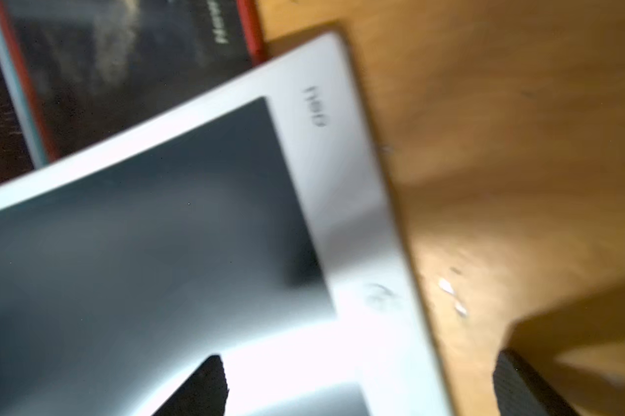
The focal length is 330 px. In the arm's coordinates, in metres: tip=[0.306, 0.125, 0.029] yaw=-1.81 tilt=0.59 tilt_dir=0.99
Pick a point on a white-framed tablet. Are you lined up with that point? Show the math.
White-framed tablet: pixel (209, 232)
Spot straight below the gripper: (379, 333)
Offset right in the image ≈ -0.066 m
Offset up in the image ≈ 0.024 m
Image right, in the arm's axes = (cos(yaw), sin(yaw)) = (cos(-1.81), sin(-1.81)) = (-0.237, -0.972)
Image up, in the arm's axes = (-sin(yaw), cos(yaw)) = (0.972, -0.237)
Move = offset right * image right + offset up * image up = -0.066 * (-0.237, -0.972) + 0.024 * (0.972, -0.237) = (0.039, 0.058) m
New position = tip + move = (0.306, 0.125) + (0.039, 0.058) = (0.345, 0.183) m
Length of the move = sqrt(0.039^2 + 0.058^2) = 0.070 m
Lined up (within 0.02 m)? 0.070 >= 0.02, so no
